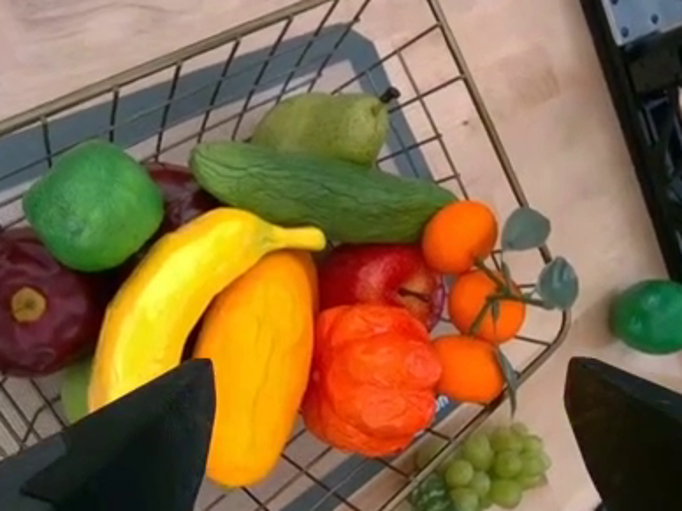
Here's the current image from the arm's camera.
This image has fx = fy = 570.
A mislabeled point sits on the cucumber although it was supposed to mark the green ball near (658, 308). Is the mistake an offset to the left or right? Return JSON. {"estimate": "left"}
In a camera coordinate system whose z axis points into the scene, would the green ball sit at a higher z than the orange fruit near (459, 236)? Return JSON. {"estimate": "yes"}
Should a planner that only sees the left half of the picture be able to grasp the green ball? Return JSON. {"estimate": "no"}
In the OpenGL convention, where the camera looks down the negative z axis, which object has a z value nearer to zero, the green ball or the cucumber? Return JSON. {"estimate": "the cucumber"}
If paint floods the photo upward from the bottom, does the green ball stay clear of it longer than the cucumber? Return JSON. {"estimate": "no"}
